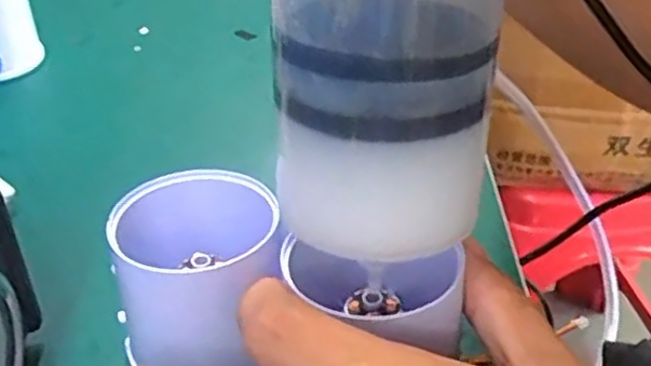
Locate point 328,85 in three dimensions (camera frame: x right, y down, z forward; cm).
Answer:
(0.1, -2.1, 16.0)

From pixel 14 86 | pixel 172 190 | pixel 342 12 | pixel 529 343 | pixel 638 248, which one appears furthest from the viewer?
pixel 638 248

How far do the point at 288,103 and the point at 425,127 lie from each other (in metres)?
0.032

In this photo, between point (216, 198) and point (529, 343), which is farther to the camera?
point (216, 198)

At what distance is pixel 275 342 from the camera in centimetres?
16.7

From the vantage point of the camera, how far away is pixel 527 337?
0.629 feet

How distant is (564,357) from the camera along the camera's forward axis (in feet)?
0.608

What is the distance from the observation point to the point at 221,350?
0.717 feet

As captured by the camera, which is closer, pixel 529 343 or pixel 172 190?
pixel 529 343

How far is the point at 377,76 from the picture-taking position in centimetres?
15.5

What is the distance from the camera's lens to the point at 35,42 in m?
0.414

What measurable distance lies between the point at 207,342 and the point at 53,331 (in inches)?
2.61

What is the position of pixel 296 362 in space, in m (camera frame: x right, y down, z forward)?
(-0.007, 0.040, 0.164)

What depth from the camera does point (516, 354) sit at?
189 millimetres

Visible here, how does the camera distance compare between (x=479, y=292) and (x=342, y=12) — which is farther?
(x=479, y=292)

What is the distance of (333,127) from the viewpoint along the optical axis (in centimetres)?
16.3

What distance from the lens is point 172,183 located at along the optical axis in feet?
0.785

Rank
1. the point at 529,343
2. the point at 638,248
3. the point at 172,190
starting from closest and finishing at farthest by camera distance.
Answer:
the point at 529,343
the point at 172,190
the point at 638,248

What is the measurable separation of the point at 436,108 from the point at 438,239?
35 mm

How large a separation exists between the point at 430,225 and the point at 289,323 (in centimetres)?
4.1

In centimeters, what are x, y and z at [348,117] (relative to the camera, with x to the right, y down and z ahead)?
(0.5, -1.4, 16.1)

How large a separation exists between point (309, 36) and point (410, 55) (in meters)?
0.022
